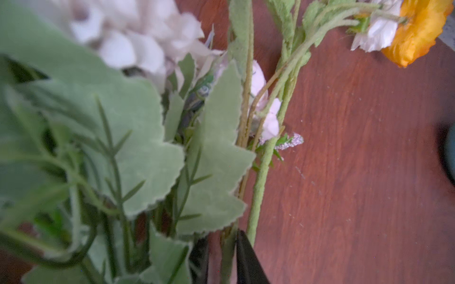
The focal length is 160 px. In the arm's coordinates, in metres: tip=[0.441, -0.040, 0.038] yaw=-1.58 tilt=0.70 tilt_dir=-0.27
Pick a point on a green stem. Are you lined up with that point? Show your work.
Green stem: at (227, 258)
Spot straight below the gripper: (221, 239)
Gap right in the image ≈ 0.003 m
Gap up in the image ≈ -0.010 m
Image right, in the arm's axes = (cos(yaw), sin(yaw)) = (cos(-1.58), sin(-1.58)) = (-0.009, -1.000)
Image up, in the arm's axes = (-sin(yaw), cos(yaw)) = (1.000, -0.009)
Move = gap right · image right + gap up · image up = 0.003 · (-0.009, -1.000) + (-0.010) · (1.000, -0.009) = (-0.010, -0.003) m
Goal = tip + move = (0.441, -0.040) + (-0.010, -0.003) = (0.431, -0.043) m
Distance to move = √((-0.010)² + (-0.003)²) = 0.010 m
Lined up (within 0.02 m)? 0.010 < 0.02, so yes
